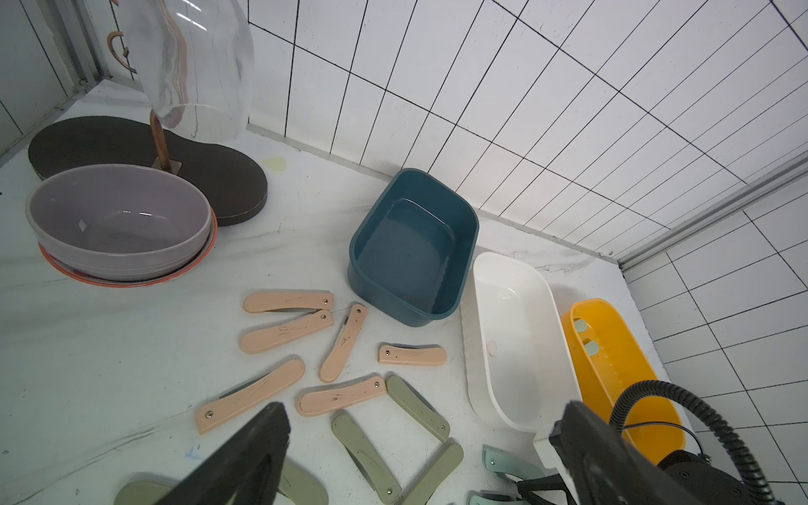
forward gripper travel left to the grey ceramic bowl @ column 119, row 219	0.199 m.
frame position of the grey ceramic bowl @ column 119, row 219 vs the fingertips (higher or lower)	Higher.
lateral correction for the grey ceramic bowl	Left.
